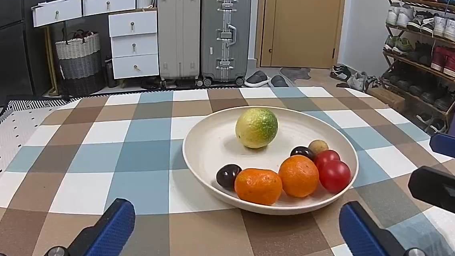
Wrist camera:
[request] If you use the cream plate located at 211,147 as a reference, is the shoe rack located at 429,6 on the left or the right in the photo?
[reply] right
[request] The orange located at 260,186 stays put; to reach it, must the shoe rack located at 429,6 move farther from the camera or closer to it?
[reply] closer
[request] Is the orange located at 260,186 too wide to grasp if the fingers open to 2 centimeters?
[reply] yep
[request] To get to the shoe rack located at 429,6 in this view, which way must the orange located at 260,186 slide, left or right?
[reply] right
[request] The shoe rack located at 429,6 doesn't move, so does the cream plate located at 211,147 have to travel farther from the camera or closer to the camera to get to it?
[reply] farther
[request] vertically in the picture, does the shoe rack located at 429,6 go down or up to reach the cream plate located at 211,147?
[reply] down
